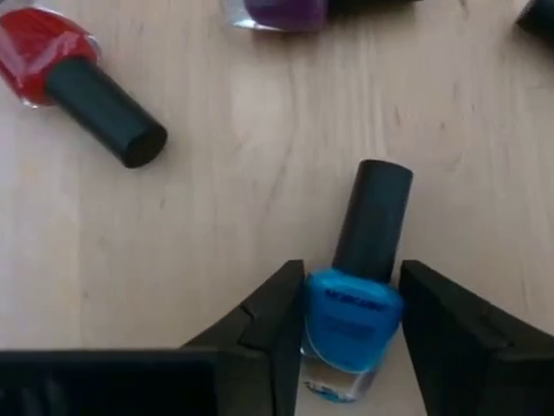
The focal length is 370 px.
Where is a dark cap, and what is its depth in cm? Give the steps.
Position in the image: (377, 201)
Opposite edges: (360, 276), (388, 163)
Span in pixels = √((388 - 360)² + (276 - 163)²) = 116 px
True span ≈ 2.8 cm
Depth = focal length × true span / span in pixels = 370 × 2.8 / 116 = 8.9 cm
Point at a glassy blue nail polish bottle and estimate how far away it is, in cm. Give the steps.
Position in the image: (352, 301)
Opposite edges: (309, 277), (388, 283)
Span in pixels = √((388 - 309)² + (283 - 277)²) = 79 px
True span ≈ 1.9 cm
Depth = focal length × true span / span in pixels = 370 × 1.9 / 79 = 8.9 cm
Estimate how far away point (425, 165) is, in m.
0.095
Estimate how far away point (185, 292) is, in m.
0.084
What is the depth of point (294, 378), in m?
0.087
